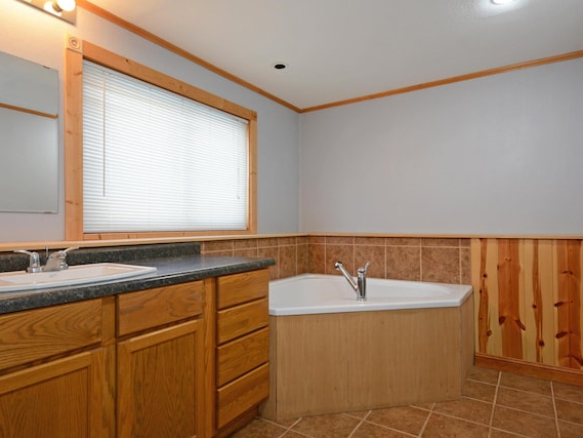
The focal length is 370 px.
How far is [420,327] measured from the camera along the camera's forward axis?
2.28 meters

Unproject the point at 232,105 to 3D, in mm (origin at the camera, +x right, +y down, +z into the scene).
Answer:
(-463, -886, 2904)

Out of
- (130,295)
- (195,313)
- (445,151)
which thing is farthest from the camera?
(445,151)

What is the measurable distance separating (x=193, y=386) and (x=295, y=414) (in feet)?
2.46

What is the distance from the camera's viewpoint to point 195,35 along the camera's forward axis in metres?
2.30

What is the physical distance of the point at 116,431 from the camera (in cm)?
135

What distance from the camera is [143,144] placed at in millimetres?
2317

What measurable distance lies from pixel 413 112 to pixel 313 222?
136cm

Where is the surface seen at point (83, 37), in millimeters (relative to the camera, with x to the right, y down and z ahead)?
(-1091, -952, 1955)

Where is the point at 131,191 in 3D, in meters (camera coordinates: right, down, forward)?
(-0.96, -0.17, 2.25)

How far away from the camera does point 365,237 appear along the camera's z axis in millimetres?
3345

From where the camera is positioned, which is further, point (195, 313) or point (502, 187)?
point (502, 187)

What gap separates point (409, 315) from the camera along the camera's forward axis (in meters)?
2.27

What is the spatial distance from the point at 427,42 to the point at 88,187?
223cm

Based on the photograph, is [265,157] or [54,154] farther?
[265,157]

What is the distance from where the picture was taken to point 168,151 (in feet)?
8.11

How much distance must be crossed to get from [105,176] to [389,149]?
7.54 feet

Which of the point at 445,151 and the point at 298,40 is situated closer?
the point at 298,40

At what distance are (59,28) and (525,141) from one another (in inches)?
119

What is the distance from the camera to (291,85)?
10.2ft

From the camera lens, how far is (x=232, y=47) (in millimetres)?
2460

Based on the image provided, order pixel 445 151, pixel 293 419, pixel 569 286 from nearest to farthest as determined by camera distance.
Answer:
pixel 293 419 → pixel 569 286 → pixel 445 151

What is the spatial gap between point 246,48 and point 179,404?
83.6 inches
